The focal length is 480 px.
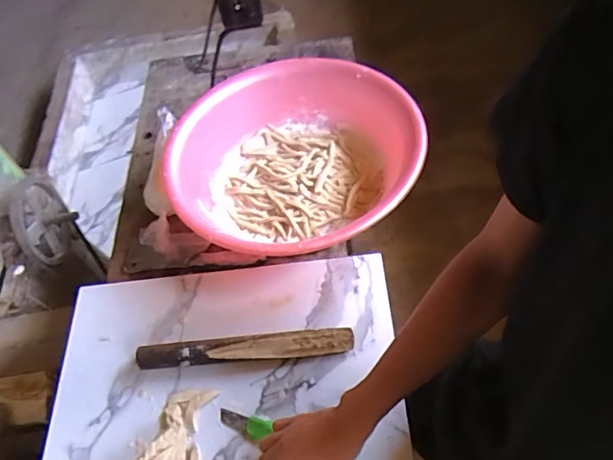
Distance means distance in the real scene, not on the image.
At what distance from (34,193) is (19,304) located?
24.8cm

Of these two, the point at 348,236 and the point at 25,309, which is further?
the point at 25,309

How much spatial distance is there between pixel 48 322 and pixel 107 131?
149.6 centimetres

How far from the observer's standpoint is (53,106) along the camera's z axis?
2222 millimetres

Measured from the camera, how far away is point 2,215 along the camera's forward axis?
3.507 ft

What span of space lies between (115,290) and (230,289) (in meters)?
0.194

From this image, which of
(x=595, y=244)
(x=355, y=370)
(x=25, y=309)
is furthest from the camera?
(x=25, y=309)

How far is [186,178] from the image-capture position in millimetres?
821

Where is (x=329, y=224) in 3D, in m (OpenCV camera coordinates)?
(0.039, -0.009, 0.816)

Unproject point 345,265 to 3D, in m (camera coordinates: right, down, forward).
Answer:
(0.063, 0.056, 0.762)

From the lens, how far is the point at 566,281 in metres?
0.307

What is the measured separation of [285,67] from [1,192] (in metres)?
0.685

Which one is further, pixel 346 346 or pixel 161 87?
pixel 161 87

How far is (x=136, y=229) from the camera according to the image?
87.6 cm

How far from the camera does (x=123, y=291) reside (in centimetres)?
78.7

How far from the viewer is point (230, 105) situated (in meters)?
0.912

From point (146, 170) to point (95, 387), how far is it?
439mm

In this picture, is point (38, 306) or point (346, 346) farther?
point (38, 306)

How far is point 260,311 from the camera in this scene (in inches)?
29.10

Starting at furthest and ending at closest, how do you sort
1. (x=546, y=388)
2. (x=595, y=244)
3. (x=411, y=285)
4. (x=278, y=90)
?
(x=411, y=285) > (x=278, y=90) > (x=546, y=388) > (x=595, y=244)

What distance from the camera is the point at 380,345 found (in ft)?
2.234

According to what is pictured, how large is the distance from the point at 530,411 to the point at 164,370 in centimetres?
51.1

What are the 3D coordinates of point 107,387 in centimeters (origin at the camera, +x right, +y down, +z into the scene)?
(-29.1, 23.1, 69.9)
